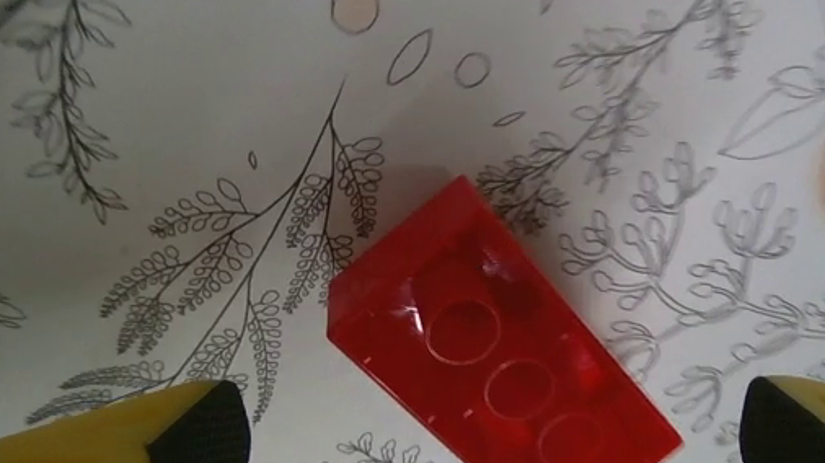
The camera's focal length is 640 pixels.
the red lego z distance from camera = 10.8 centimeters
